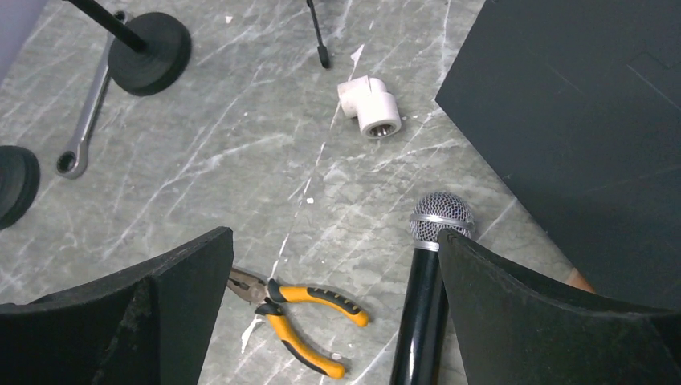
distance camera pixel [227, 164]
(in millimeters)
~374 millimeters

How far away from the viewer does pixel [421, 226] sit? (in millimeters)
~270 millimeters

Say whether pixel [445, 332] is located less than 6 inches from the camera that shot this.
no

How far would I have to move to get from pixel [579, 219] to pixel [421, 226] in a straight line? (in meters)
~0.106 meters

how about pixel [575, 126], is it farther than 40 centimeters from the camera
no

